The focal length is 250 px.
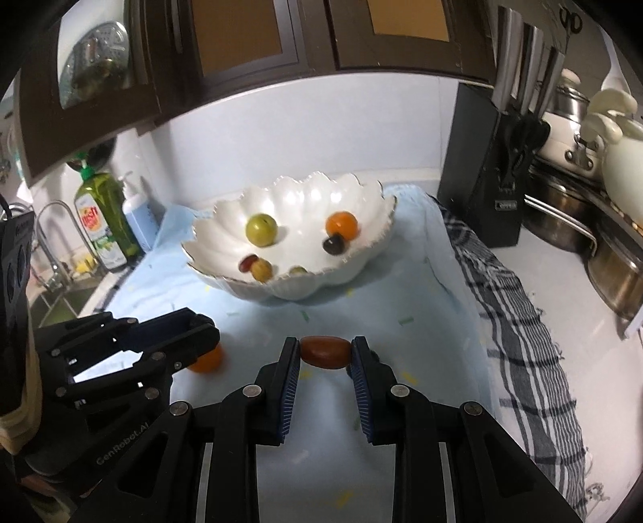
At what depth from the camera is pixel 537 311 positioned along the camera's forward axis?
20.5cm

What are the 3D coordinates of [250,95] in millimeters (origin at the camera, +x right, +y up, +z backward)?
(-127, 307, -323)

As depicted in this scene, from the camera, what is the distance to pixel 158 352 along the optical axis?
107 millimetres

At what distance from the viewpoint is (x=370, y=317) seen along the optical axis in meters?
0.240

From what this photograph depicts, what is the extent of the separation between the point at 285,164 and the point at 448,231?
0.992ft

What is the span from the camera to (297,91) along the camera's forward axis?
0.325 meters

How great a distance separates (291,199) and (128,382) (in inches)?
15.08

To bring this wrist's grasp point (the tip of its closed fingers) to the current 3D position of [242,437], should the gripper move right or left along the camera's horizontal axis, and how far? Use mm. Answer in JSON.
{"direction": "left", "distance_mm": 24}

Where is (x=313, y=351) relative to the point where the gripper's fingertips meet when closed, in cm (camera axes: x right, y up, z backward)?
(-0.7, 0.0, 1.1)

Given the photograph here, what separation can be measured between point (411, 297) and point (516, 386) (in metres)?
0.145

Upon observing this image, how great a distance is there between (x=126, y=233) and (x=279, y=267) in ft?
1.237

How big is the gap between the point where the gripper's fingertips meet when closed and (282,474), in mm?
113

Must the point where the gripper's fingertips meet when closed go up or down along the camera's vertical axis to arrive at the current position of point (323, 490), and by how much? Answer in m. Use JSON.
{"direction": "down", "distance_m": 0.112}

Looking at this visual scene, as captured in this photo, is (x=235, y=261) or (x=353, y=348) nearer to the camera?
(x=353, y=348)

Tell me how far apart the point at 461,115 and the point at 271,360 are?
38.5 cm

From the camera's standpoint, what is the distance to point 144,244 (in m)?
0.425

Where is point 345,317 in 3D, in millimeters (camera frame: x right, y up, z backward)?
(20, -40, -245)

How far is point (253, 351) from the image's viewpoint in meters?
0.229

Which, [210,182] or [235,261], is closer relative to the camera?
[235,261]

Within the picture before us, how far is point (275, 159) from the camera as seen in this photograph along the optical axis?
40.8 centimetres

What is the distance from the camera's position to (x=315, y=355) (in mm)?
118

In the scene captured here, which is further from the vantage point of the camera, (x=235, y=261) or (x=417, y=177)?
(x=417, y=177)

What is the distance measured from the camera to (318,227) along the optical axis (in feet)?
1.257

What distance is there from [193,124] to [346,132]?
0.282m

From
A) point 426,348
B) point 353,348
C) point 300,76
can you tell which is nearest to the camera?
point 353,348

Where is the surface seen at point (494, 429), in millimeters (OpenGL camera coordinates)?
(52, -46, -52)

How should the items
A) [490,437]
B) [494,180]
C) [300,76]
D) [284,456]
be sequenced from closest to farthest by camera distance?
[490,437], [284,456], [494,180], [300,76]
